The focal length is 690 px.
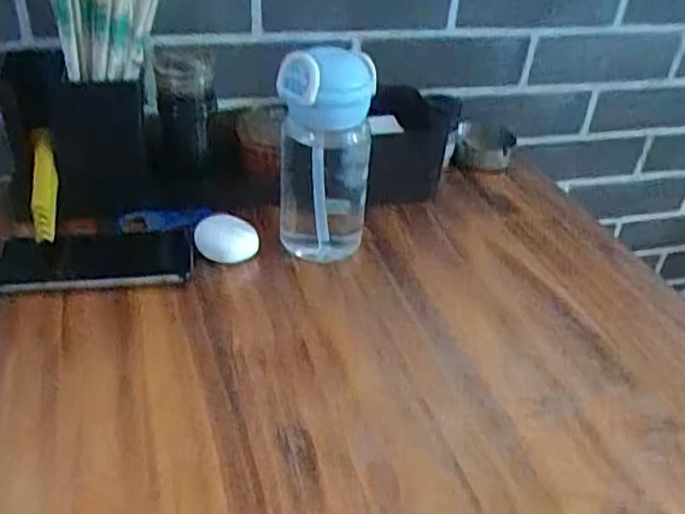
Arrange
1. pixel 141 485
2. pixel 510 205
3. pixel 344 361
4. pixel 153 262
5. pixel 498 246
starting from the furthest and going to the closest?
1. pixel 510 205
2. pixel 498 246
3. pixel 153 262
4. pixel 344 361
5. pixel 141 485

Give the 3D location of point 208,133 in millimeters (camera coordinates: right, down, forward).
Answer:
(-136, -125, 697)

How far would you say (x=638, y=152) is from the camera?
1.031 metres

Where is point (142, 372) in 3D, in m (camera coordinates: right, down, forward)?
(-0.148, 0.085, 0.513)

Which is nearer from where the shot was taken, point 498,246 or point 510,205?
point 498,246

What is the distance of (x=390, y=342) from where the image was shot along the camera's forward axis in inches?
21.87

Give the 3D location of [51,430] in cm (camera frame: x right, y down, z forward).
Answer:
(-19.8, 11.8, 47.0)

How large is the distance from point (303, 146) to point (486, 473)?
0.295 m

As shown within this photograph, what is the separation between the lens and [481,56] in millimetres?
757

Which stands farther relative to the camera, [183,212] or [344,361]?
[183,212]

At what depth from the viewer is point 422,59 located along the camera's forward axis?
2.576 feet

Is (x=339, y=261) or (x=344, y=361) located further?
(x=339, y=261)

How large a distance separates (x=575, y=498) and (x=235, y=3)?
54.4 cm

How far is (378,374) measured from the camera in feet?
1.731

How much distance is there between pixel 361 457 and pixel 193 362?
151 millimetres

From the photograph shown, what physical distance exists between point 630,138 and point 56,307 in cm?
82.3

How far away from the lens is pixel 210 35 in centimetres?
68.2

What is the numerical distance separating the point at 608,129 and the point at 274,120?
0.544 meters

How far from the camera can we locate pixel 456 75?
0.818 m

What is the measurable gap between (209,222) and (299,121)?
0.440 ft

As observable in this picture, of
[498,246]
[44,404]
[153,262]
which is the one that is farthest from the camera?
[498,246]

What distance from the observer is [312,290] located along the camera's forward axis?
60.3 centimetres

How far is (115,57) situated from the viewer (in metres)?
0.591
